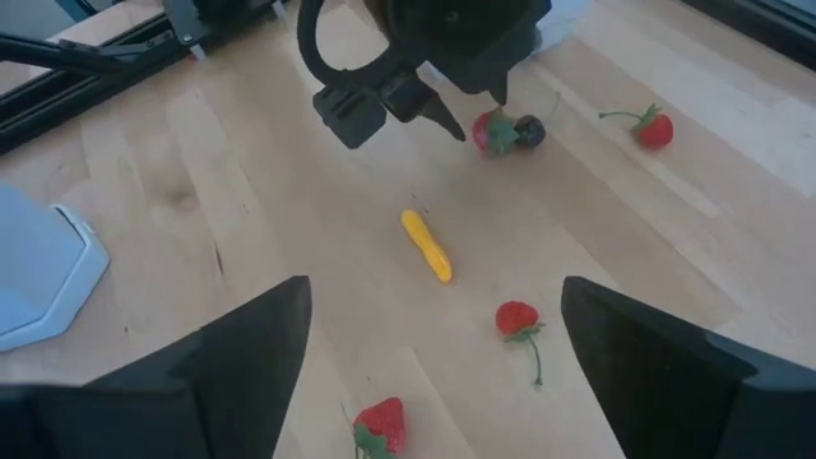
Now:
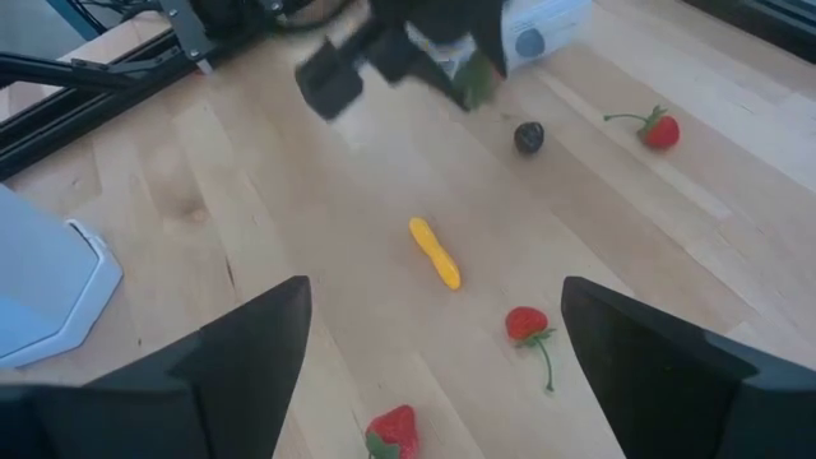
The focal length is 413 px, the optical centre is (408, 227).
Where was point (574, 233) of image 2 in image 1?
[566, 230]
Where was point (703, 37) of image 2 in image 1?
[699, 37]
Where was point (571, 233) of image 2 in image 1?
[564, 230]
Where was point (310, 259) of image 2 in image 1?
[301, 252]
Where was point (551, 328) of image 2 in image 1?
[541, 323]
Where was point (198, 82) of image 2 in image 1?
[190, 67]
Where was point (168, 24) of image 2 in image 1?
[161, 8]
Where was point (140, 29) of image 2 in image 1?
[132, 12]
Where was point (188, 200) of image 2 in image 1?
[177, 188]
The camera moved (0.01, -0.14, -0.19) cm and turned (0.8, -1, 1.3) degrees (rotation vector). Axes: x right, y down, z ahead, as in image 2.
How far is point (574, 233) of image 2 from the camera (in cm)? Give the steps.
Same point in image 1: (566, 230)
Lens distortion: small
Corrected for the turn = (566, 230) rotated by (-0.8, 1, -1.3) degrees = (574, 232)
Disparity in y = 232 - 233 = -1 px, too small to triangulate
Depth: about 30.1 cm
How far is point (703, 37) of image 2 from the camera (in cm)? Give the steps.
Same point in image 1: (699, 37)
Lens distortion: small
Corrected for the turn = (699, 37) rotated by (-0.8, 1, -1.3) degrees = (704, 35)
Disparity in y = 35 - 37 = -2 px, too small to triangulate
Depth: about 36.0 cm
